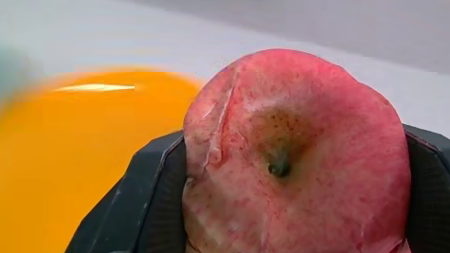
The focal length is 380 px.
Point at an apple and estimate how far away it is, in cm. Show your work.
Location: (297, 197)
Edges: (185, 191), (408, 193)
Size in the image = sqrt((408 - 185)^2 + (193 - 191)^2) = 223 px
Physical size ≈ 4.8 cm
Distance = focal length * physical size / size in the image = 380 * 4.8 / 223 = 8.2 cm
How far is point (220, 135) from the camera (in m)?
0.084
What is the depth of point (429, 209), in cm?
7.3
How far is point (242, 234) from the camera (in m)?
0.074
